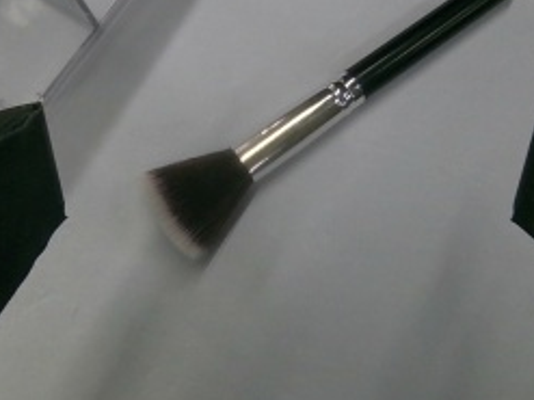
> How big is the chrome ferrule at (x=295, y=128) along its longest side in inches? Tell me briefly.
My estimate is 1.8 inches.
> Hey, how wide's the chrome ferrule at (x=295, y=128) in inches? Tell me briefly.
roughly 0.4 inches
> Distance from the makeup brush at (x=199, y=189) to the chrome ferrule at (x=295, y=128) in inches? Tell me briefly.
It's about 1.5 inches.
